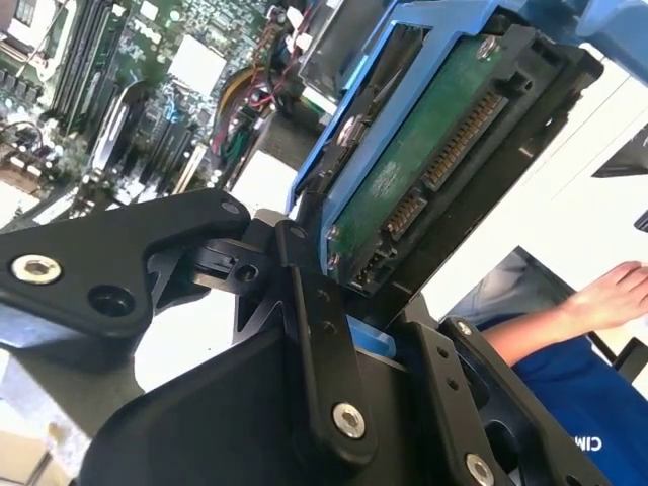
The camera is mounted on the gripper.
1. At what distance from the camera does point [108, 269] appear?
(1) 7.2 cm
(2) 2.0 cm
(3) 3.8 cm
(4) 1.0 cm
1
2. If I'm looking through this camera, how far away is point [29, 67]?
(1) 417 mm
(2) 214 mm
1
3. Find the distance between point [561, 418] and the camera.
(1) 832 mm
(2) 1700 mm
1
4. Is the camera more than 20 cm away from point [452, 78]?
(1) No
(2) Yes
1
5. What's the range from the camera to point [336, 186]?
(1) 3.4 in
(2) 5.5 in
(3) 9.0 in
2
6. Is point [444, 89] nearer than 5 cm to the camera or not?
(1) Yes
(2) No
2
